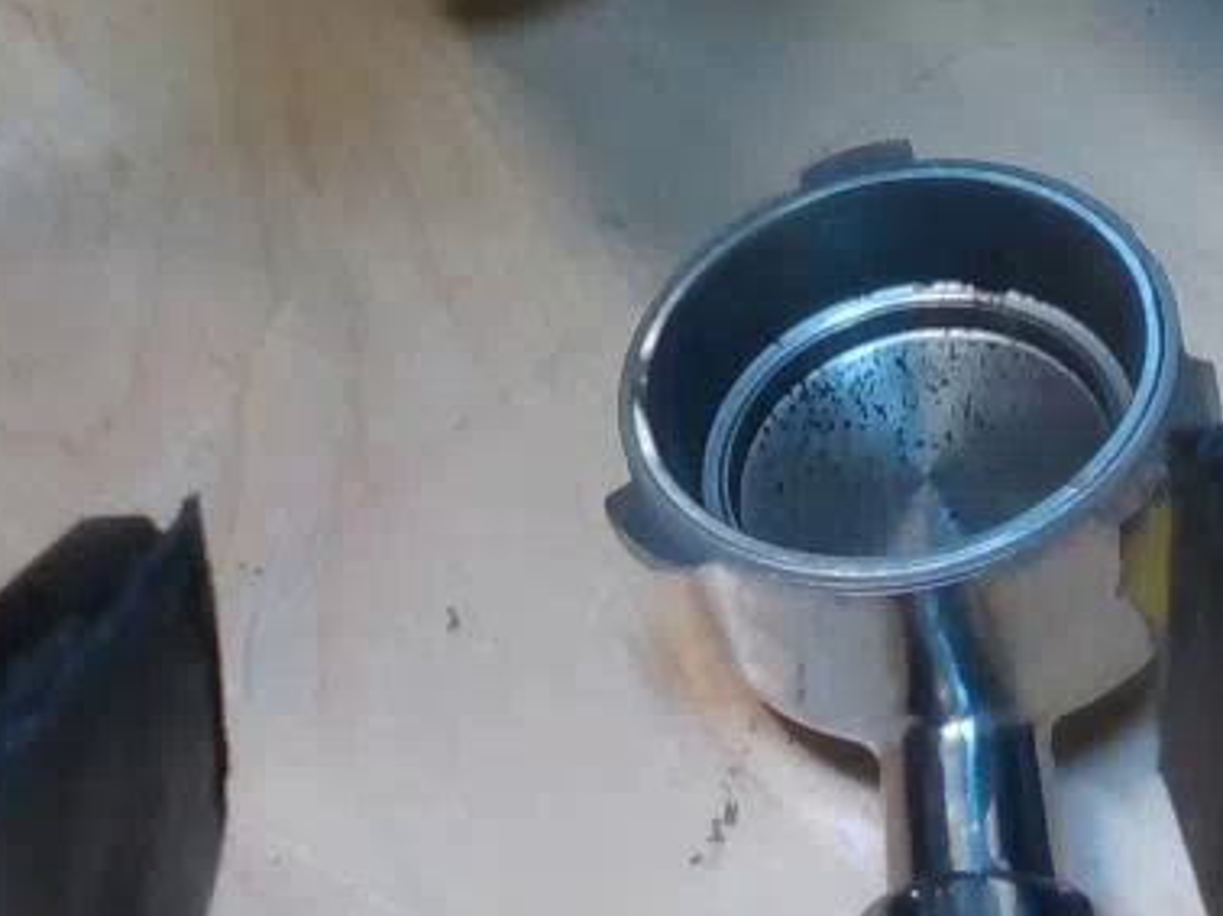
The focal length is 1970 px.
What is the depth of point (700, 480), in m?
0.22
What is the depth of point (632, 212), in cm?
28.2
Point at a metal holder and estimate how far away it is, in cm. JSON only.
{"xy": [910, 386], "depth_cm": 22.6}
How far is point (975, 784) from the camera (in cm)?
19.2
